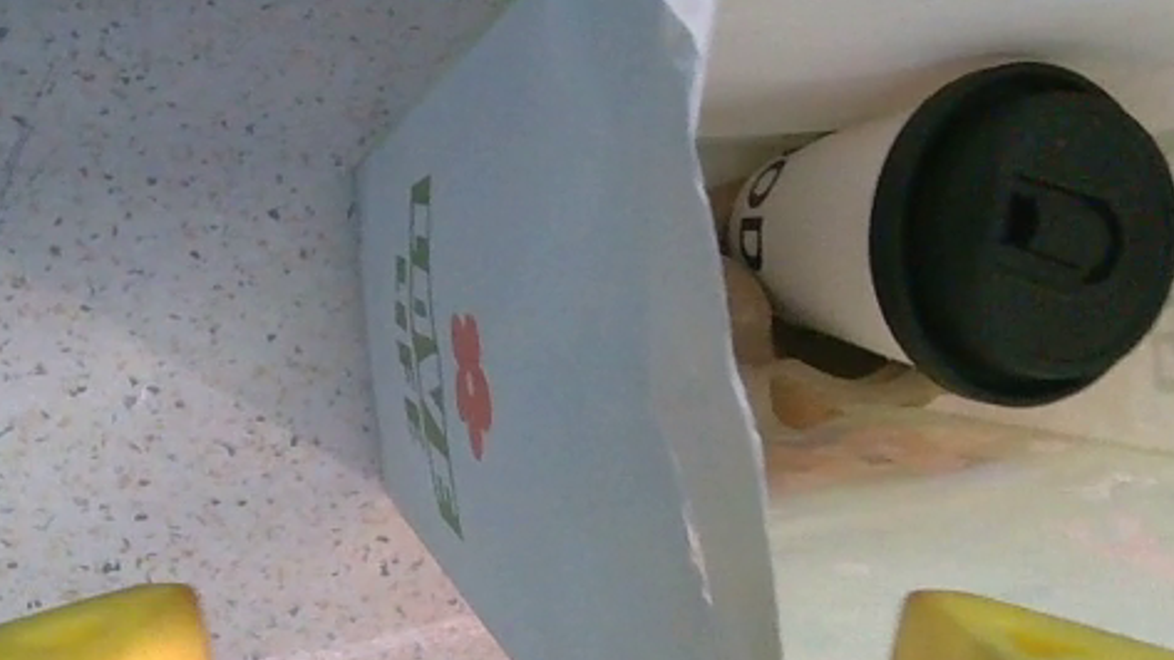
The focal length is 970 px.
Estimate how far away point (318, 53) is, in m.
0.318
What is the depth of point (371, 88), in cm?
32.3
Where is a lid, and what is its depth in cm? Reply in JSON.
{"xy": [1026, 204], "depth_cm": 22.7}
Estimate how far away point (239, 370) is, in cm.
31.3
